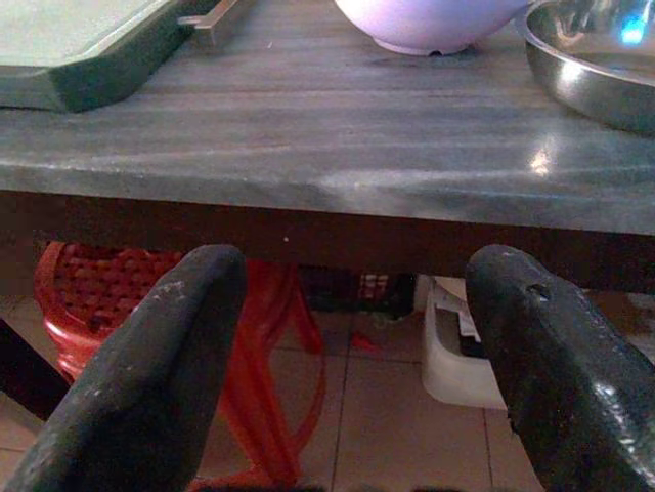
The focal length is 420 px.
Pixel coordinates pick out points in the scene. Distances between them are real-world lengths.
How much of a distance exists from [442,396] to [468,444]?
9.6 cm

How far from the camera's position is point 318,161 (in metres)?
0.203

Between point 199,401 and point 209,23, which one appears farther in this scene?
point 209,23

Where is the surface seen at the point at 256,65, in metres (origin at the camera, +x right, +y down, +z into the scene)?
(-0.051, -0.124, 0.286)

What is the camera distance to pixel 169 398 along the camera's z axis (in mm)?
61

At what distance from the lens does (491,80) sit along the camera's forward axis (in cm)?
25.8

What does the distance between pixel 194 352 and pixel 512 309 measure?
5.8 centimetres

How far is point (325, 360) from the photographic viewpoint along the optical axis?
0.873 metres

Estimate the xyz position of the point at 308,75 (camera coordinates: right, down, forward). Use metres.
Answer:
(-0.015, -0.111, 0.273)

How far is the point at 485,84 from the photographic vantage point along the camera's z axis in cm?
25.5

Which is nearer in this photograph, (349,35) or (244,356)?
(349,35)

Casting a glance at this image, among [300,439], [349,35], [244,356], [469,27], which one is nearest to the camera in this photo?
[469,27]

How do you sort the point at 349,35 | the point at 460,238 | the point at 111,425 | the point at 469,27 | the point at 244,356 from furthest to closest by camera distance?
1. the point at 244,356
2. the point at 349,35
3. the point at 469,27
4. the point at 460,238
5. the point at 111,425

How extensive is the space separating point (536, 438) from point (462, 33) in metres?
0.251

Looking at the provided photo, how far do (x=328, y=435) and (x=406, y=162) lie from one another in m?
0.707

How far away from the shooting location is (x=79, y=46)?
0.824ft

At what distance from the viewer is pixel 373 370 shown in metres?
0.863

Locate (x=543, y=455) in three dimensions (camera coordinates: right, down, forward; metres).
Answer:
(0.036, 0.035, 0.069)

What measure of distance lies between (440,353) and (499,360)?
2.444 feet

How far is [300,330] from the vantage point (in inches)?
34.20

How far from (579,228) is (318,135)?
0.133 m

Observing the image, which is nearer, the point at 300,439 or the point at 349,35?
the point at 349,35

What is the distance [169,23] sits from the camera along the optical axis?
0.298 meters
